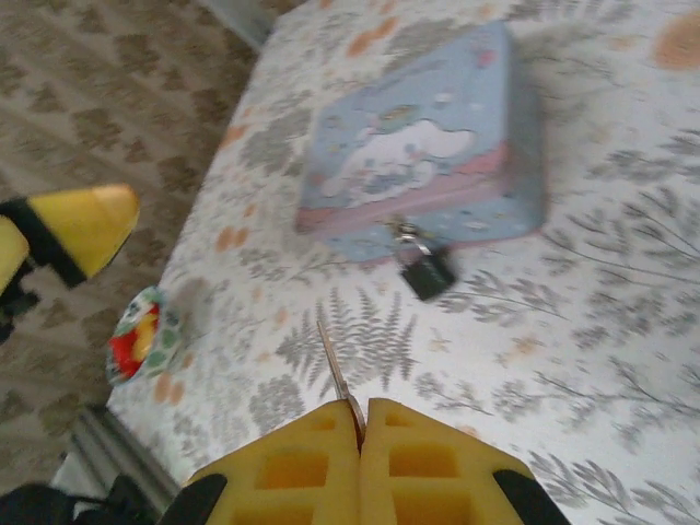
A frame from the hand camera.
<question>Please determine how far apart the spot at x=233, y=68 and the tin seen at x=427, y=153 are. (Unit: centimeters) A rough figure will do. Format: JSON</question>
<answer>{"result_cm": 67}</answer>
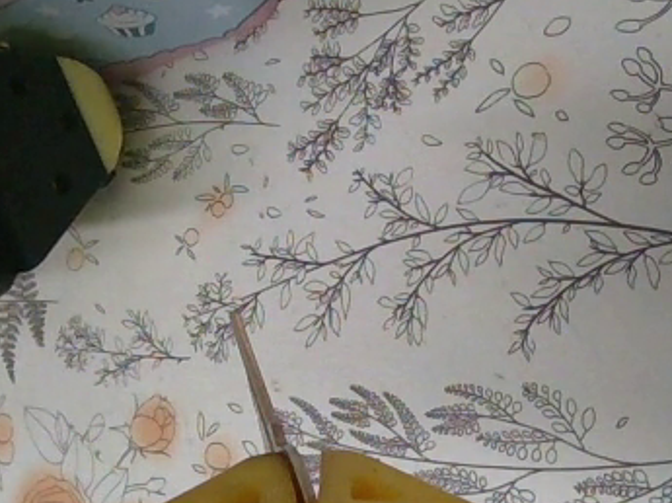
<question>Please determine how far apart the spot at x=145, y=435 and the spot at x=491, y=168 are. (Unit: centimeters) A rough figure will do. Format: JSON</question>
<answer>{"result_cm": 13}</answer>
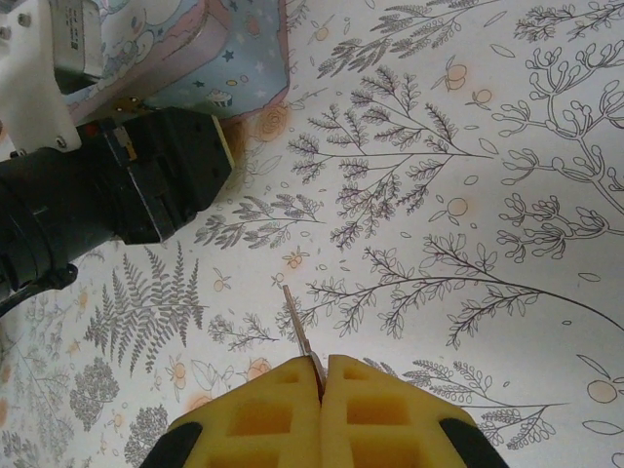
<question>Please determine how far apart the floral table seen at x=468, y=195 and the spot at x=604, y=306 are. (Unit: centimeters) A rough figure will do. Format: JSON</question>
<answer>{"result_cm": 7}</answer>
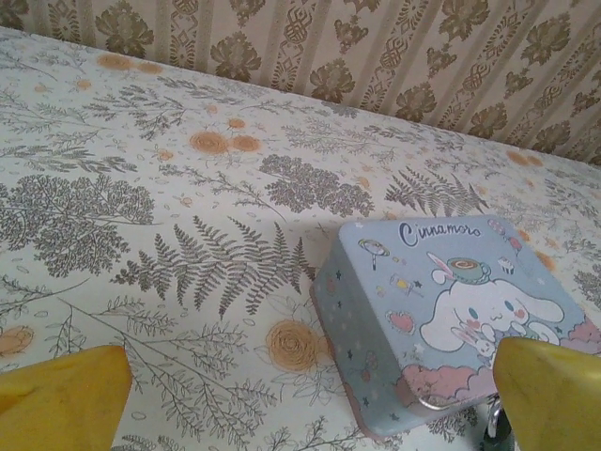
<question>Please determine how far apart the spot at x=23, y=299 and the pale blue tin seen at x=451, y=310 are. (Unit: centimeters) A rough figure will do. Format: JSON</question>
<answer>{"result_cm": 28}</answer>
